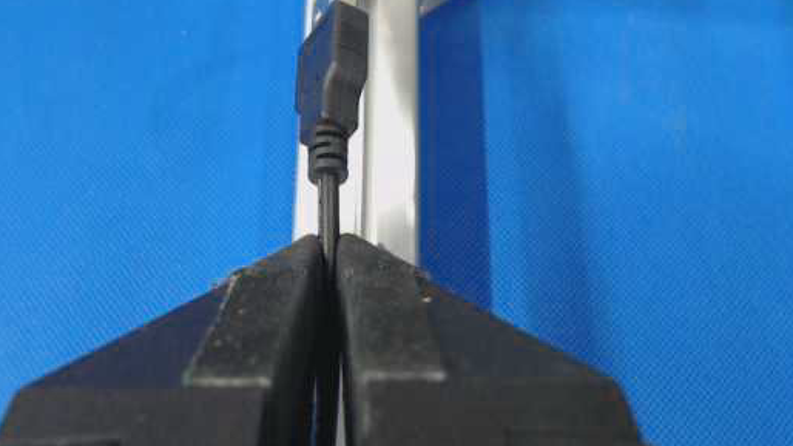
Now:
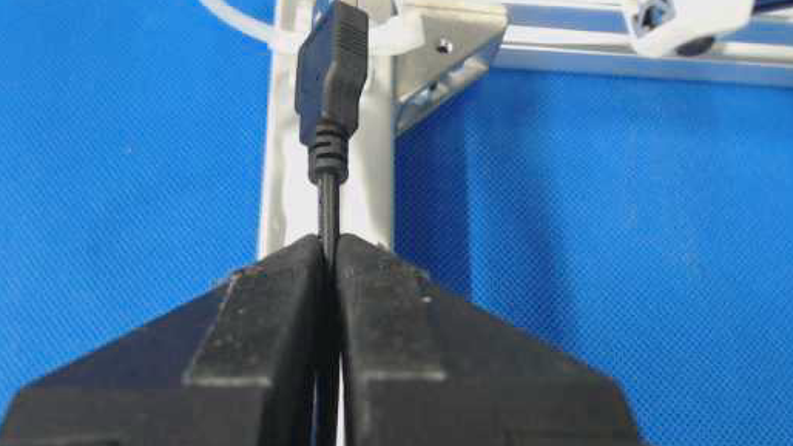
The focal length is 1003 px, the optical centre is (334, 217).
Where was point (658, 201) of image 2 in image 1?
[652, 75]
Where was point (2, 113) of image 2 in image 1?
[73, 3]
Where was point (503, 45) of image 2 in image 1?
out of view
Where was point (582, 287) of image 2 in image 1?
[584, 147]
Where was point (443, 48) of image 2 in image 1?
out of view
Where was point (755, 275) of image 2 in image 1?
[738, 137]
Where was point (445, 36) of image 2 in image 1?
out of view
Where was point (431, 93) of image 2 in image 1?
out of view
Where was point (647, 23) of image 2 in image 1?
out of view
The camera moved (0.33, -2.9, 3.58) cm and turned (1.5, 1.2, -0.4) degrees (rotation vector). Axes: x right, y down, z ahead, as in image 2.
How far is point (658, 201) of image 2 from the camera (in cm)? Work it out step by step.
Same point in image 1: (652, 75)
Lens distortion: small
With the camera's turn undone = (652, 75) rotated by (-1.5, -1.2, 0.4) degrees = (629, 105)
Parallax in y = 105 − 201 = -96 px
Pixels from centre = 105 − 217 = -112 px
Depth = (focal length × move down − pixels from centre × move ahead) / parallax = (1003 × (-2.9) − (-112) × 3.58) / (-96) = (-2908.7 − (-400.96)) / (-96) = -2507.74 / (-96) = 26.1 cm
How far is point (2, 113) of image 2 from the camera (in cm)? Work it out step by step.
Same point in image 1: (73, 3)
Lens distortion: small
With the camera's turn undone = (73, 3) rotated by (-1.5, -1.2, 0.4) degrees = (53, 27)
Parallax in y = 27 − 113 = -86 px
Pixels from centre = 27 − 217 = -190 px
Depth = (focal length × move down − pixels from centre × move ahead) / parallax = (1003 × (-2.9) − (-190) × 3.58) / (-86) = (-2908.7 − (-680.2)) / (-86) = -2228.5 / (-86) = 25.9 cm
